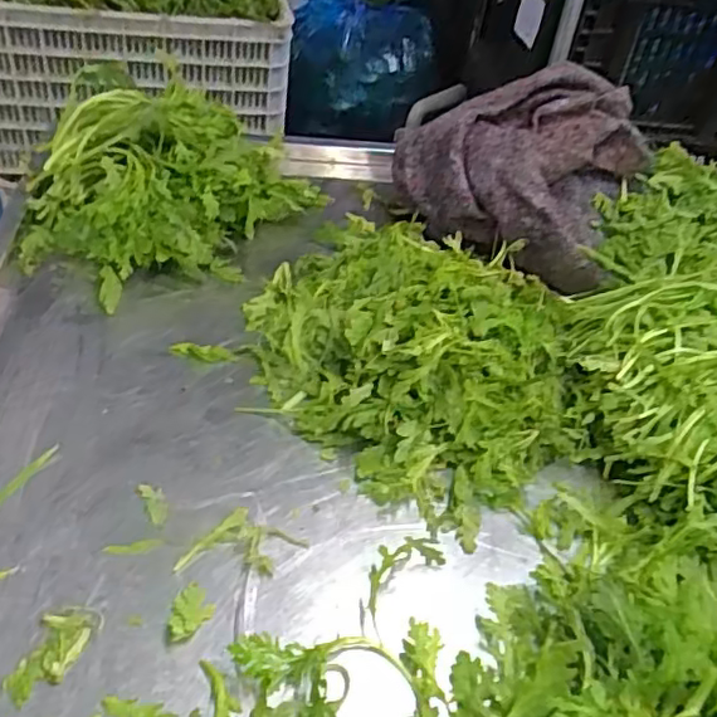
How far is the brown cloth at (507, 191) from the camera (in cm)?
70.1
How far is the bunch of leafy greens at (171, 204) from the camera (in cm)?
69.1
